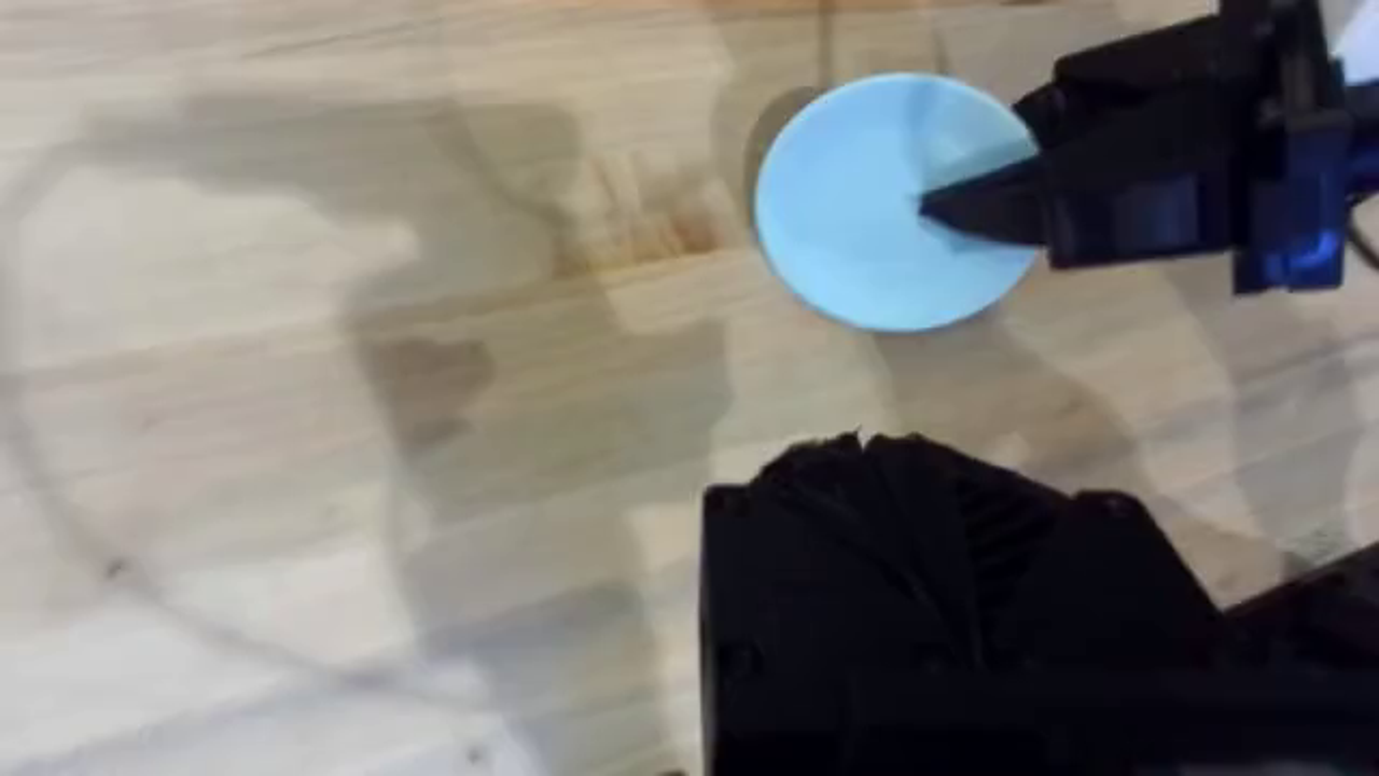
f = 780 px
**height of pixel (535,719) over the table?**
0.0 in

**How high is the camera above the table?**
12.5 in

